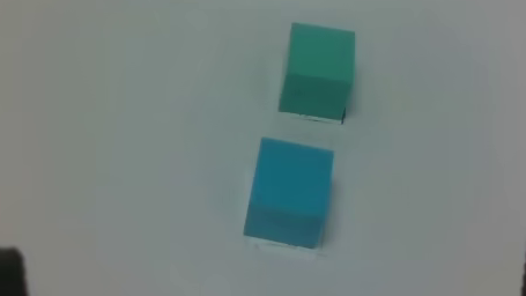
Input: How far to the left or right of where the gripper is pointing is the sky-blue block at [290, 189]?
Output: 2.7 cm to the right or so.
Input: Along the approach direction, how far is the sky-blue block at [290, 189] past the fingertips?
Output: About 21.3 cm along the axis.
